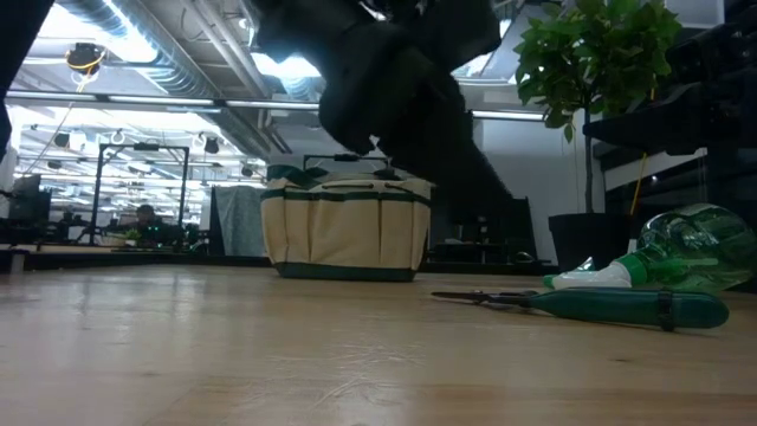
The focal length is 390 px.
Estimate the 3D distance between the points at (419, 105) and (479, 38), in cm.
7.6
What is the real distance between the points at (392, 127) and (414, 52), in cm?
7.2
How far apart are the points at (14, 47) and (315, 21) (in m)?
0.33
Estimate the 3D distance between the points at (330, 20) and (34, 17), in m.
0.33
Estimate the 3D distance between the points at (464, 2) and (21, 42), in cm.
42.8
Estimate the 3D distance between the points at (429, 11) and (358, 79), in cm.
9.1
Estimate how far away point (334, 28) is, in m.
0.26
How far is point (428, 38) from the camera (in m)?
0.24
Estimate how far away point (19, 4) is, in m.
0.36
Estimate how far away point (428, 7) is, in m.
0.24
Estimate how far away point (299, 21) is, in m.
0.27
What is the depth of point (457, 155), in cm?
23.9
